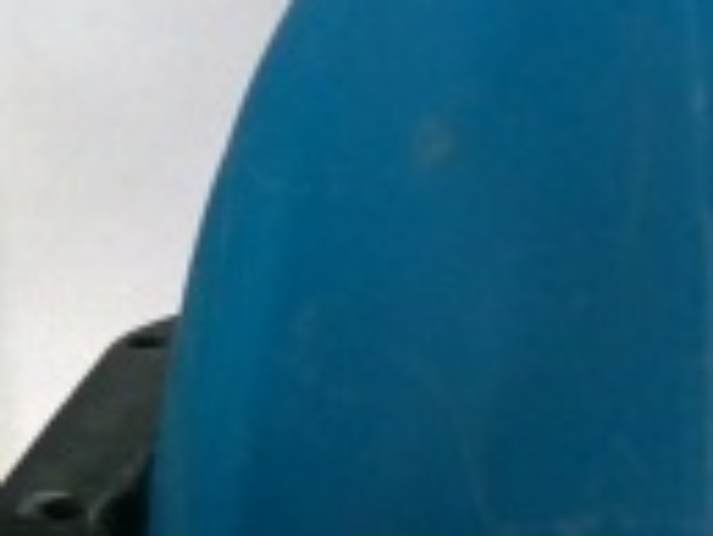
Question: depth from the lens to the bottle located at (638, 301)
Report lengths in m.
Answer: 0.070 m

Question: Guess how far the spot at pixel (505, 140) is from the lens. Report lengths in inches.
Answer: 2.9 in

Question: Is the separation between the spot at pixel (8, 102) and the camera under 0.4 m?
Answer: Yes

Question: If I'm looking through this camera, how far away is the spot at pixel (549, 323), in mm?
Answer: 71 mm

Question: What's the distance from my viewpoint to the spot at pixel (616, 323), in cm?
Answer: 7.0 cm

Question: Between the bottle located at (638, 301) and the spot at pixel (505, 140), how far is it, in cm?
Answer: 1.3 cm

